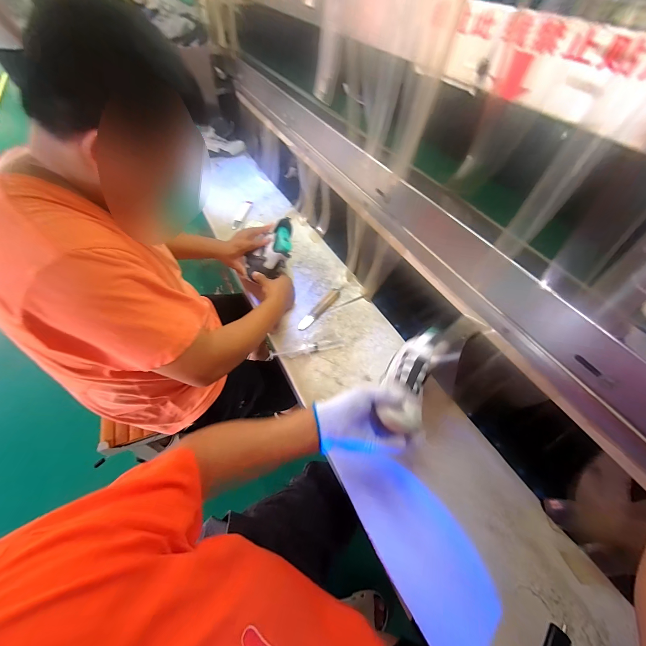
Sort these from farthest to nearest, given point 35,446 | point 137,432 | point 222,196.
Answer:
point 35,446 → point 222,196 → point 137,432

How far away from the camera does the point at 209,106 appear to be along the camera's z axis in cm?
130.4

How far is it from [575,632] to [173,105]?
1.035m

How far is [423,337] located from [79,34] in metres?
0.634

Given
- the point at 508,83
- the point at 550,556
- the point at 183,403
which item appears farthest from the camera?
the point at 183,403

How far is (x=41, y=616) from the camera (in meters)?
0.138

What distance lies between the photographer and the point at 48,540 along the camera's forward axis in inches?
6.78

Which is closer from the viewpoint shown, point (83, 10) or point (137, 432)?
point (83, 10)

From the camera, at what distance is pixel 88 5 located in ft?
1.079

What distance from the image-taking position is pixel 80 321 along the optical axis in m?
0.380

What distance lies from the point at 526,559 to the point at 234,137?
5.634 feet

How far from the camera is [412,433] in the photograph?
0.450 meters

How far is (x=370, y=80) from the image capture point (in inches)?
20.22

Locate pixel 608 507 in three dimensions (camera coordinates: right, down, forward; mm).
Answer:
(521, 336, 514)

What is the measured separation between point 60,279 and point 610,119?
69.3cm

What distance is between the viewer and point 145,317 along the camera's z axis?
1.351 feet

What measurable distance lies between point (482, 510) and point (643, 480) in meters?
0.236

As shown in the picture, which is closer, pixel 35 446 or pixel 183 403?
pixel 183 403

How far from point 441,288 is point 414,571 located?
0.490m

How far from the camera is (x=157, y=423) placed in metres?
0.721

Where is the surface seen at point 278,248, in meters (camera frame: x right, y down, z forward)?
(-0.116, -0.194, 0.735)

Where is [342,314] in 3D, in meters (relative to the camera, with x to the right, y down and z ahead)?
(0.053, -0.022, 0.760)

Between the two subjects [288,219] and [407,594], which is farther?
[288,219]
